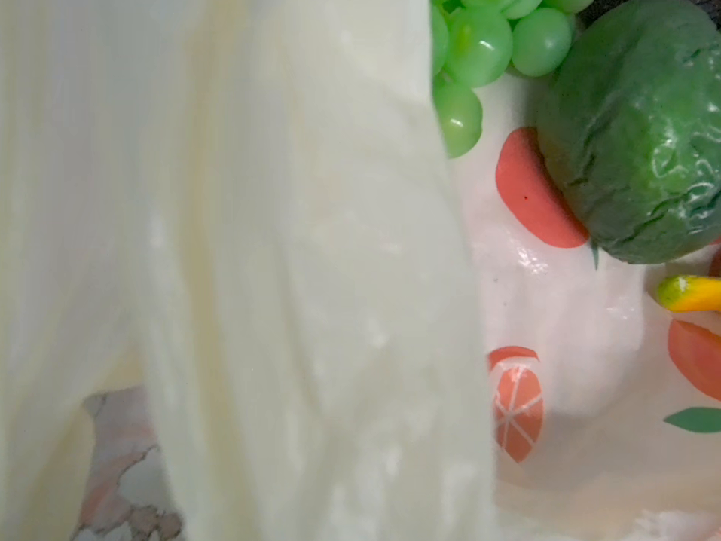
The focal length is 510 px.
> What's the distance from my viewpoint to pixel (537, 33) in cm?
15
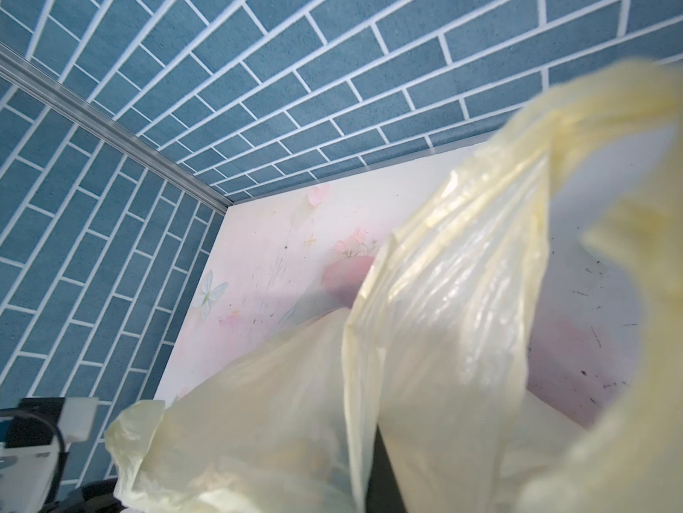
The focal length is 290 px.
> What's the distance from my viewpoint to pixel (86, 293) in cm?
58
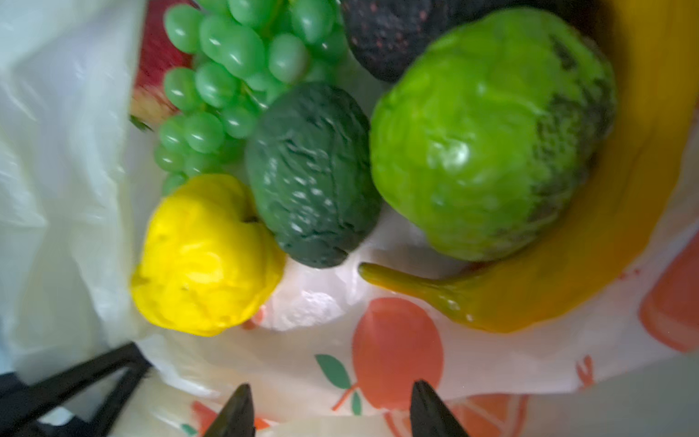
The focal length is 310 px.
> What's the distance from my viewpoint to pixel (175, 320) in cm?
13
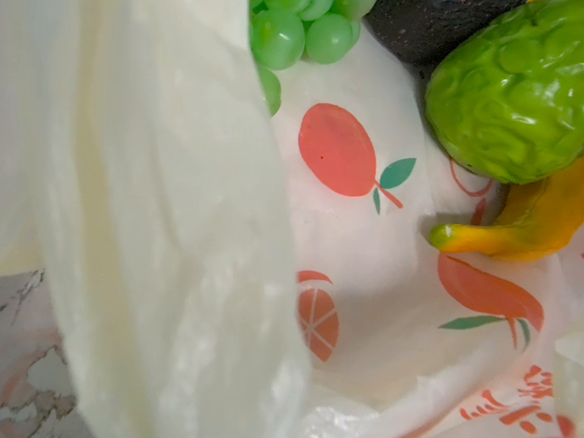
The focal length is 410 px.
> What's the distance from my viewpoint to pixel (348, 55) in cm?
20
